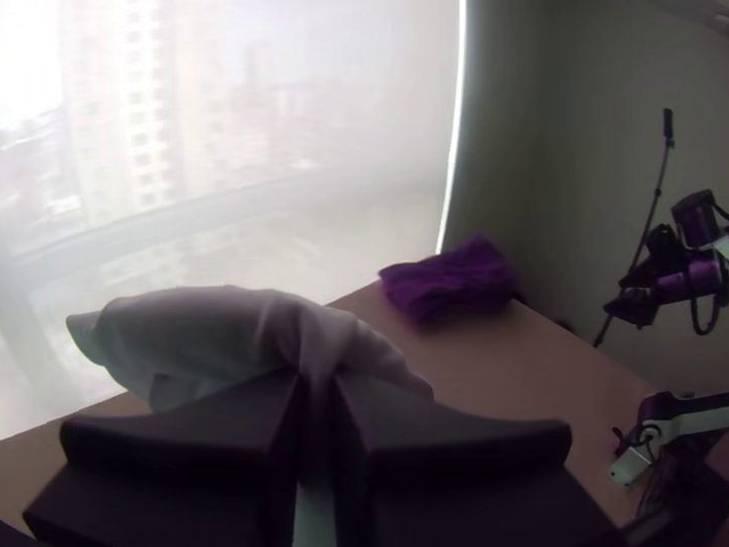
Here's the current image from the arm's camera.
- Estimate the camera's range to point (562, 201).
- 1664 mm
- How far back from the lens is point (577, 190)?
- 1573 mm
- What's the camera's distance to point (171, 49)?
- 476 mm
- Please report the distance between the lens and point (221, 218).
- 717 mm
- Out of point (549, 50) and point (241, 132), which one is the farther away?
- point (549, 50)
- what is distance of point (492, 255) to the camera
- 770 mm
